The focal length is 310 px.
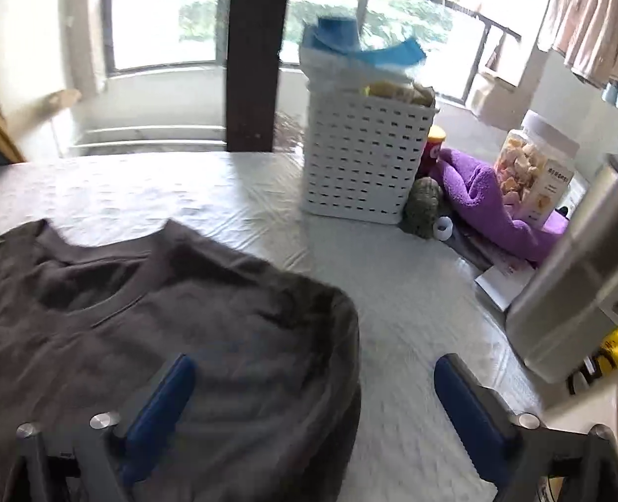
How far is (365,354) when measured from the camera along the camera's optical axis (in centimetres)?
18.1

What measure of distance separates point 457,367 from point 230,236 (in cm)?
19.5

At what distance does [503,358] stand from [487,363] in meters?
0.017

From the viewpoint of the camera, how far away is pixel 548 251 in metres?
0.222

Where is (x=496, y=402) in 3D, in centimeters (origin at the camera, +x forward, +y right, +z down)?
(7.0, 5.6, 4.4)

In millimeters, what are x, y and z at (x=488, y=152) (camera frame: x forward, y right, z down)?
(1640, 1136, -650)

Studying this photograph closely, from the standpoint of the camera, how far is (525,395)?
0.158m

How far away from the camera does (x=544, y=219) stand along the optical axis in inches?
9.39

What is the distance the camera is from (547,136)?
198 mm

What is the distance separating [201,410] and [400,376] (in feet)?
0.392

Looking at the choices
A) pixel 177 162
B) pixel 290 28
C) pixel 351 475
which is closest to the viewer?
pixel 351 475

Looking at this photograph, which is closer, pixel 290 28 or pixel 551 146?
pixel 551 146

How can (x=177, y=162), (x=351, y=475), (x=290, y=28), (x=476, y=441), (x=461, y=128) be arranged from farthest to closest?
1. (x=461, y=128)
2. (x=290, y=28)
3. (x=177, y=162)
4. (x=351, y=475)
5. (x=476, y=441)

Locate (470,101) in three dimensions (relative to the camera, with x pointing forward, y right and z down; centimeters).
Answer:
(154.8, 99.3, -95.2)

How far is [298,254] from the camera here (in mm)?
232

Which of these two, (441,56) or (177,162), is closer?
(177,162)

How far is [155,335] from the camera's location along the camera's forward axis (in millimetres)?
171

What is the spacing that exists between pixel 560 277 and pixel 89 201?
406mm

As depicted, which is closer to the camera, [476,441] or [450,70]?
[476,441]

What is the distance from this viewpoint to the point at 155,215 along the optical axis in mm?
251

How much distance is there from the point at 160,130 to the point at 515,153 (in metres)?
1.857

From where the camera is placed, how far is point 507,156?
0.805 feet

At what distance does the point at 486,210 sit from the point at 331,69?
0.160 m
